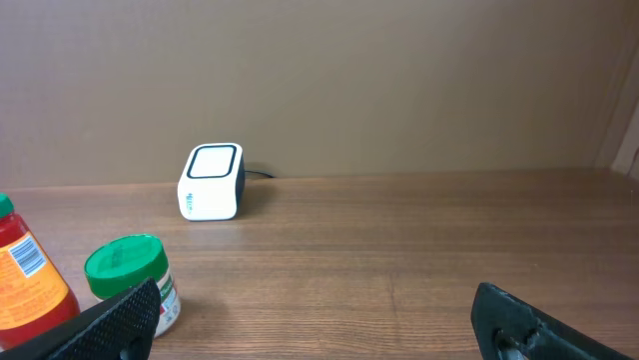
(1) Find the distance between point x=318, y=268 and the camera. Measure in centimetres. Reply in plain English.
Solution: The depth of point x=318, y=268 is 39.5 cm.
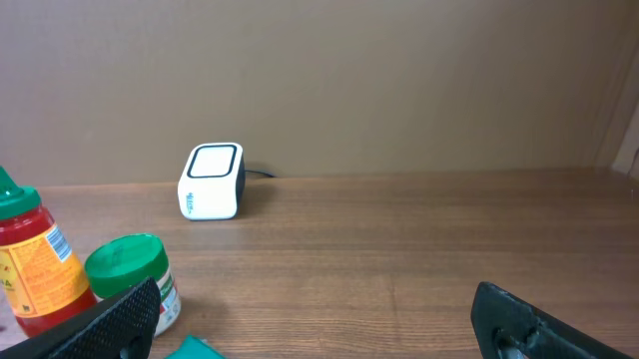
(2) Find the distance between point x=612, y=86 and the camera. Measure in centimetres. Reply in plain English.
Solution: The depth of point x=612, y=86 is 56.3 cm.
